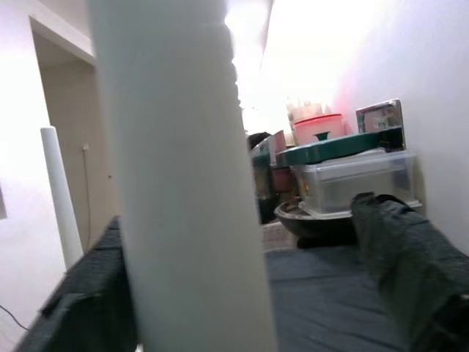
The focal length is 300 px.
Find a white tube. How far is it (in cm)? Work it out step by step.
Location: (194, 258)
Edges: (117, 185), (249, 165)
Size in the image = sqrt((249 - 117)^2 + (185 - 165)^2) = 134 px
Physical size: about 2.7 cm
Depth = focal length * physical size / size in the image = 300 * 2.7 / 134 = 6.0 cm
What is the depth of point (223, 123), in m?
0.06
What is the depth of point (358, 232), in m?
0.09
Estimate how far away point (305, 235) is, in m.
0.91
